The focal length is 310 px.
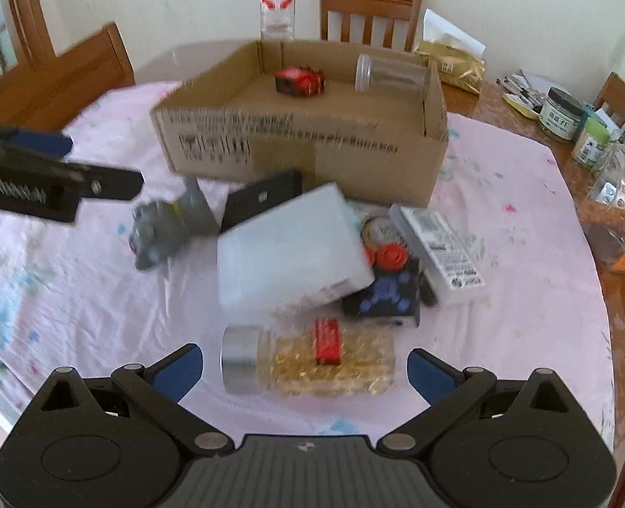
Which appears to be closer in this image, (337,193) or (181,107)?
(337,193)

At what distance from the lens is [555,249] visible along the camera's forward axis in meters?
0.249

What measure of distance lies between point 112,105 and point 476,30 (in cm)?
128.7

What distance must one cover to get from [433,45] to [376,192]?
41.3 centimetres

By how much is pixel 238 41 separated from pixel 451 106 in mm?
508

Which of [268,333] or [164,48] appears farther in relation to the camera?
[164,48]

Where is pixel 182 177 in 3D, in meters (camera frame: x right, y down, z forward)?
(-0.129, -0.078, 0.295)

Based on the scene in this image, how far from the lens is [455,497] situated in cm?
3.6

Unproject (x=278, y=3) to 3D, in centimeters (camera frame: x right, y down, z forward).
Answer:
(-5.5, -42.7, 41.4)

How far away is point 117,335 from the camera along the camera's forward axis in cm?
19.4

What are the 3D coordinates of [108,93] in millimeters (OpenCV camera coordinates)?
(-390, -319, 465)

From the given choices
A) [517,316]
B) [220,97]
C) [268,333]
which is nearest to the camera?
[268,333]

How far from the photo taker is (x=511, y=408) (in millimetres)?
59

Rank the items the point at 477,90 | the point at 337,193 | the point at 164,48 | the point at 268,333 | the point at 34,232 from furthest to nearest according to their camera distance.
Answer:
the point at 164,48 > the point at 477,90 > the point at 34,232 > the point at 337,193 > the point at 268,333

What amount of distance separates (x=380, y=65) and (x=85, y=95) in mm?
590

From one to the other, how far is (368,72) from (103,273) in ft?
1.206

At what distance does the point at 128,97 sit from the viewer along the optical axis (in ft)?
1.428

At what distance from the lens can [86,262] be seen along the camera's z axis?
232mm

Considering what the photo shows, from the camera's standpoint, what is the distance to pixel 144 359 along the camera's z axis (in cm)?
18.5

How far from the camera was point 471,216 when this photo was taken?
268 mm

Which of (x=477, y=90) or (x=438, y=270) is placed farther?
(x=477, y=90)

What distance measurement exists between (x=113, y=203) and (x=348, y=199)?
0.231 metres

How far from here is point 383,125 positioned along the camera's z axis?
207 millimetres
